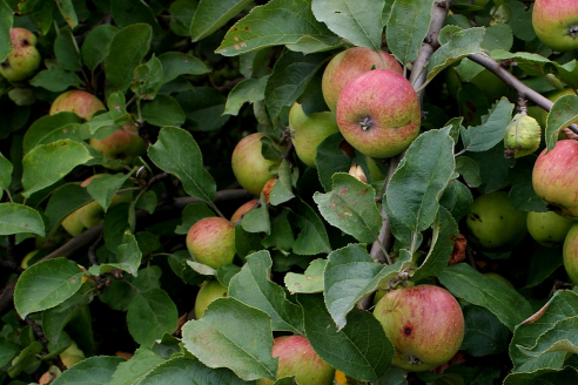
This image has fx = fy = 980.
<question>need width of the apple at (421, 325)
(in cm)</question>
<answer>The apple at (421, 325): about 6.4 cm.</answer>
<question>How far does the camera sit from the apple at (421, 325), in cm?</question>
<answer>70.6 cm or so.</answer>
